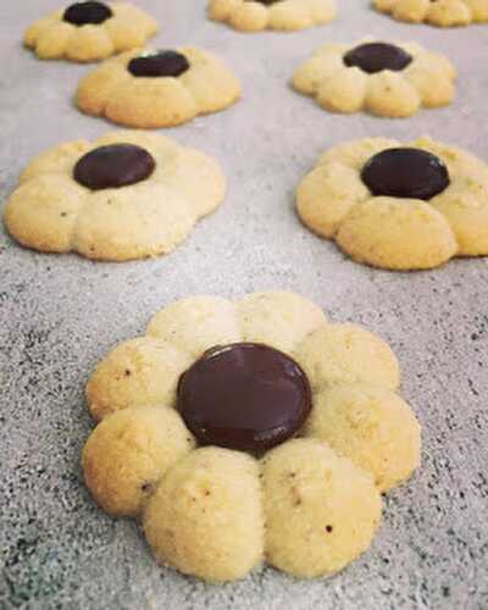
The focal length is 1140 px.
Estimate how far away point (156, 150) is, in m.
0.265
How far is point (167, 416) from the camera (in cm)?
18.9
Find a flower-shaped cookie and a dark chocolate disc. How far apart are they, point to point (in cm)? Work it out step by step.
Flower-shaped cookie: pixel (244, 436), depth ≈ 18.4 cm
Dark chocolate disc: pixel (244, 397), depth ≈ 18.7 cm
Gap across the image ≈ 0.6 cm
Depth gap = 18.7 − 18.4 = 0.3 cm
Distance = √(gap across the image² + depth gap²) = √(0.6² + 0.3²) = 0.7 cm
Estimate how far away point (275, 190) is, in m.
0.265
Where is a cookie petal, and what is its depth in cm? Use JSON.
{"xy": [316, 509], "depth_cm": 17.5}
